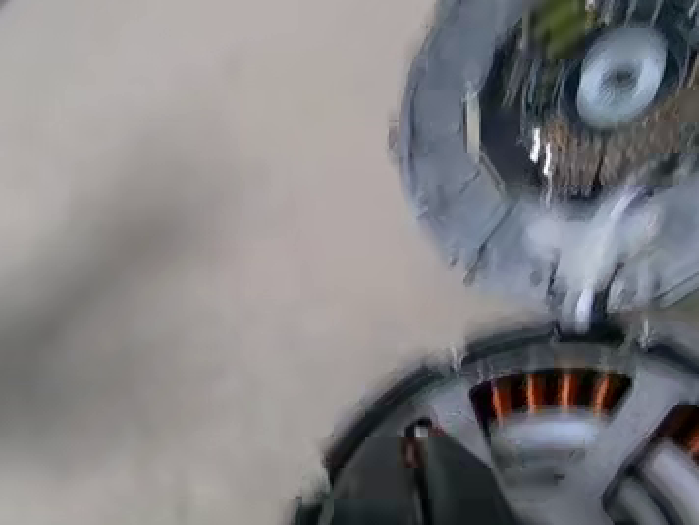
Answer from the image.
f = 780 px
Of the pair the spot at (603,20) and the spot at (34,305), the one farther out is the spot at (34,305).
In this image, the depth of the spot at (130,331) is roughly 9.1 inches.
The camera depth at the spot at (568,24) is 5.7 inches.
A string stretched from the spot at (591,278) to the spot at (482,211) would measure 1.0 inches.
